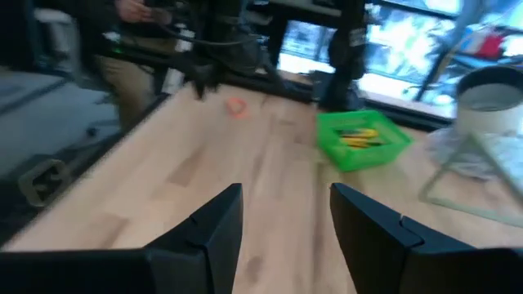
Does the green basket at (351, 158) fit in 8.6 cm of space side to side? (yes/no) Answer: No
